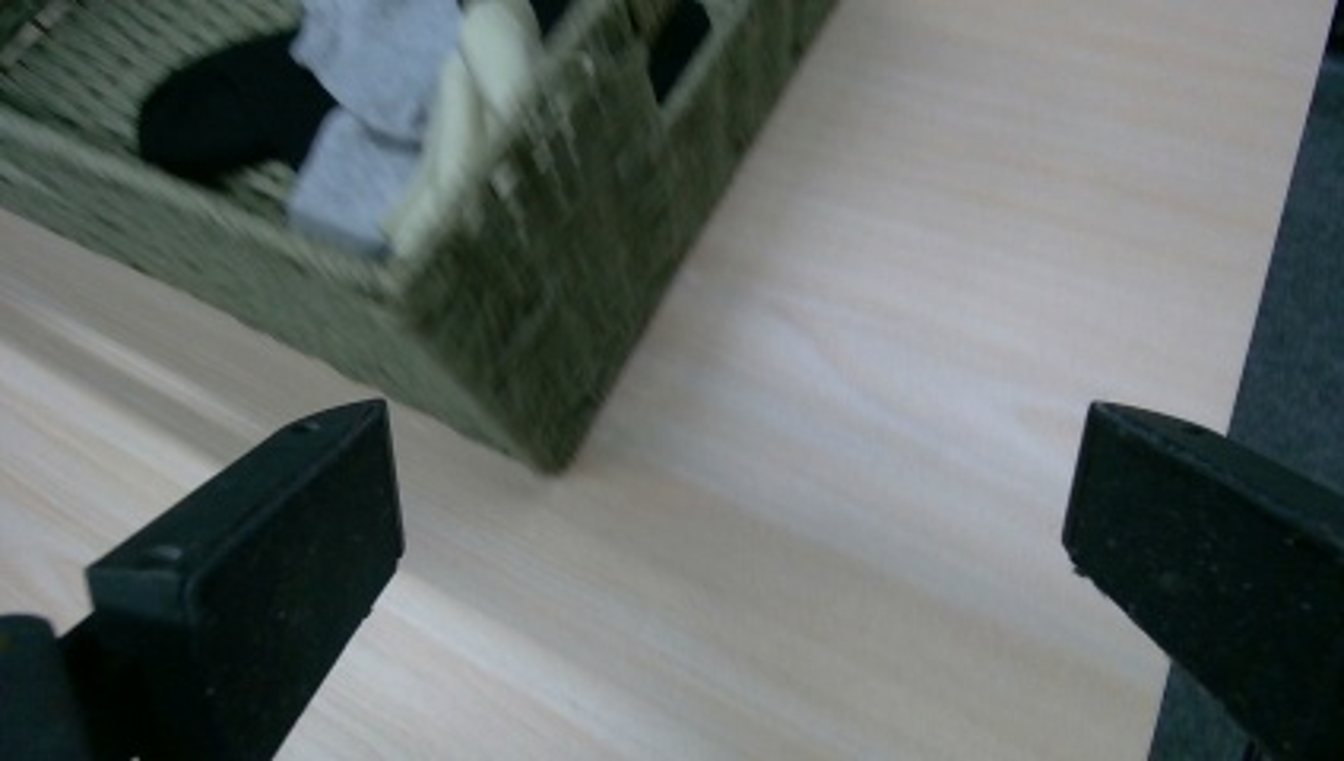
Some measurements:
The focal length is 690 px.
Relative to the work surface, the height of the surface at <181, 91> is 0.016m.
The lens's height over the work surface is 0.220m.
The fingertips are 0.113m off the work surface.
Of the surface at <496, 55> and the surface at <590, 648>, the surface at <590, 648> is lower.
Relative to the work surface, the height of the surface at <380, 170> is 0.028m.
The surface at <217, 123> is 0.016m above the work surface.
